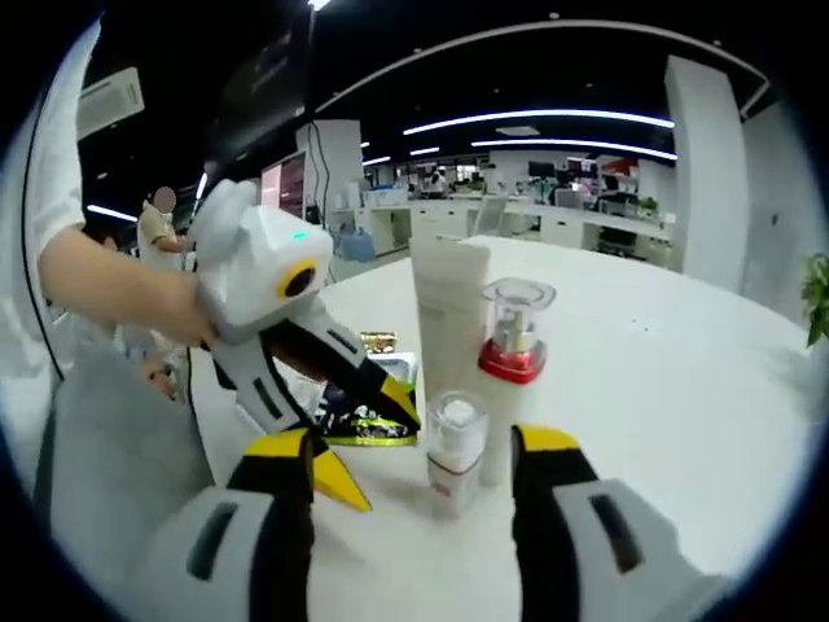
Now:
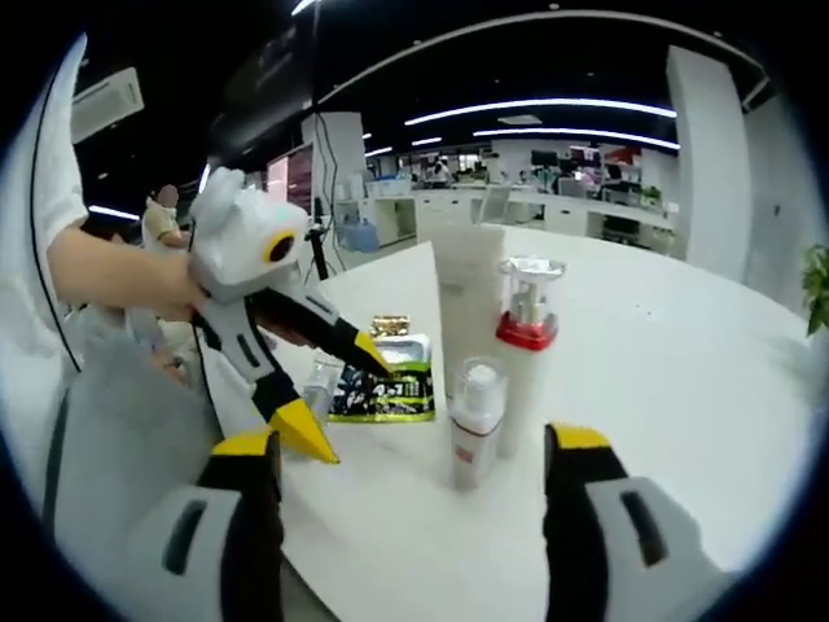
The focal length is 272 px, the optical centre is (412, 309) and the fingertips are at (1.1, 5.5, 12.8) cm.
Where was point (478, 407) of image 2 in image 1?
[455, 446]
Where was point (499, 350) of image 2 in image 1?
[481, 381]
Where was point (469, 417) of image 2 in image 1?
[445, 456]
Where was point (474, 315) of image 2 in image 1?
[456, 341]
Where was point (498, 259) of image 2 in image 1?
[482, 283]
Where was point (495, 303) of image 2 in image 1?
[478, 330]
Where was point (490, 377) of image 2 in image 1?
[468, 414]
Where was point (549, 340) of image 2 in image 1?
[536, 372]
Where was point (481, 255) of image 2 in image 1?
[465, 278]
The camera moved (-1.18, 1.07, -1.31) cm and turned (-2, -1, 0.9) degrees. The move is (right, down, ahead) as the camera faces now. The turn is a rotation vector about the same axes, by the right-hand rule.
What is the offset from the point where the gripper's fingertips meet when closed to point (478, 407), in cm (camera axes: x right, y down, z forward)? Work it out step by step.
In image 1: (455, 446)
Lens distortion: too large to triangulate
Depth ≈ 14.5 cm
Right of the camera ≈ 3.8 cm
Down from the camera ≈ 5.6 cm
Offset = (right, down, depth) - fingertips = (3.8, 5.6, 14.5) - (1.1, 5.5, 12.8) = (2.7, 0.1, 1.7) cm
Between the fingers? no
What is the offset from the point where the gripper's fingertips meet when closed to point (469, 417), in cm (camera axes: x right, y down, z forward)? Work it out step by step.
In image 1: (445, 456)
Lens distortion: too large to triangulate
Depth ≈ 14.7 cm
Right of the camera ≈ 3.3 cm
Down from the camera ≈ 6.3 cm
Offset = (right, down, depth) - fingertips = (3.3, 6.3, 14.7) - (1.1, 5.5, 12.8) = (2.2, 0.8, 1.9) cm
Between the fingers? no
